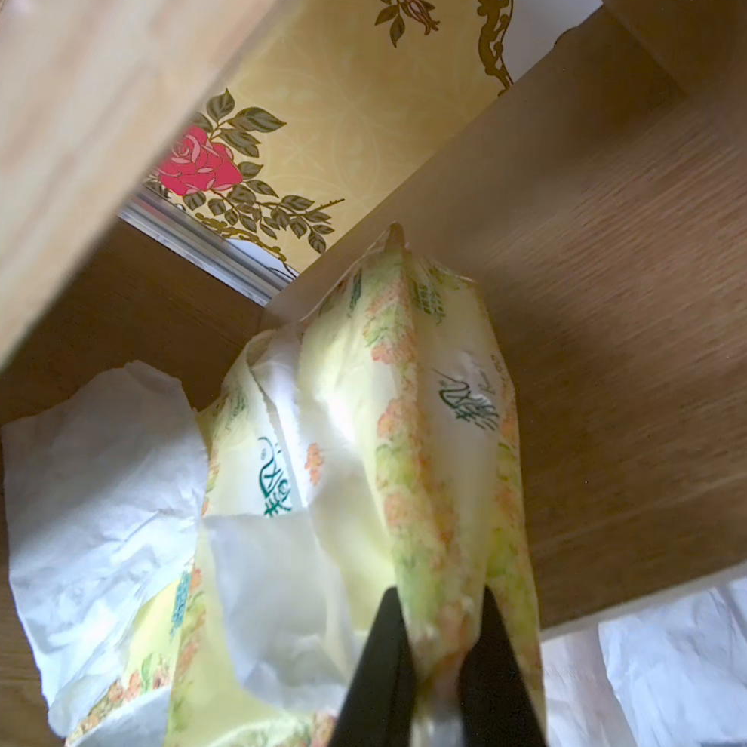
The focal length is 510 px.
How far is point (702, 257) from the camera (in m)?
0.168
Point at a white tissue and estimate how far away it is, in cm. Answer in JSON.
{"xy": [107, 466], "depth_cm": 21.6}
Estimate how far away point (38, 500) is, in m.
0.212
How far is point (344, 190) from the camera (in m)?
0.635
